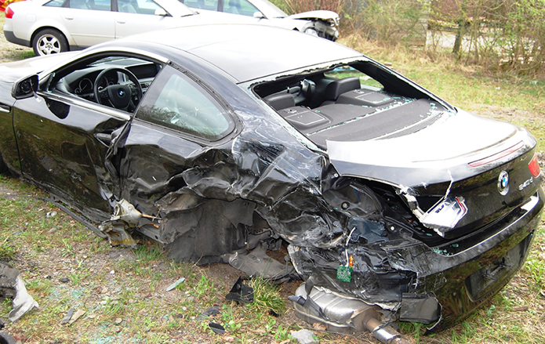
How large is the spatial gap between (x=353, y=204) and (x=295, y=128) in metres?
0.54

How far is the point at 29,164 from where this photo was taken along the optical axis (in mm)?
3826

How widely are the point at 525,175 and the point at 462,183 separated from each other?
25.8 inches

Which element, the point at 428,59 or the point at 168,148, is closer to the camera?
the point at 168,148

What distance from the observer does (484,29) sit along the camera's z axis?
9.31 metres

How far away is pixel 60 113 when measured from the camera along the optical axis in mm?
3373

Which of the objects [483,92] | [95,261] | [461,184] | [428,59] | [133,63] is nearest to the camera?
[461,184]

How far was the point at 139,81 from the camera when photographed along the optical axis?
4082 mm

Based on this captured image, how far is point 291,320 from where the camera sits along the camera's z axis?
273 centimetres

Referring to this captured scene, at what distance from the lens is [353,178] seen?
230cm

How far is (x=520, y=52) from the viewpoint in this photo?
8.92 meters

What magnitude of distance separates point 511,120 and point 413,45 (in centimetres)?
468

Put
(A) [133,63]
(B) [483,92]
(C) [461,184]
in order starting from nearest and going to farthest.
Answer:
(C) [461,184] < (A) [133,63] < (B) [483,92]

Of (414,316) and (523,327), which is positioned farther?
(523,327)

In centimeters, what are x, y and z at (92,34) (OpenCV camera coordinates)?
(-333, -256, 848)

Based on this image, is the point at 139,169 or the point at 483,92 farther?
the point at 483,92

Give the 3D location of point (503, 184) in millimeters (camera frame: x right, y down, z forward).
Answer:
(1202, 65, 2373)

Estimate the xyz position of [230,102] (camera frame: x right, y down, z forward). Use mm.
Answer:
(-244, -402, 2631)

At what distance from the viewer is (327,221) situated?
7.69 ft

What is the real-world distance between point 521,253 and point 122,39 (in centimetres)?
297

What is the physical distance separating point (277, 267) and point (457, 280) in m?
1.16

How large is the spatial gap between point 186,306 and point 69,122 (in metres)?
1.57

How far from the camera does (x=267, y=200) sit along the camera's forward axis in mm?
2373
